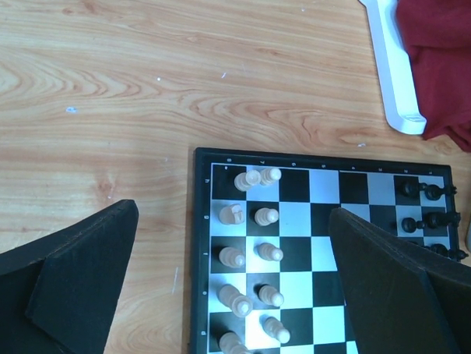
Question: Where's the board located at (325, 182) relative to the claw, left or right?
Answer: Right

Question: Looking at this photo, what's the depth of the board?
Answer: 32.6 cm

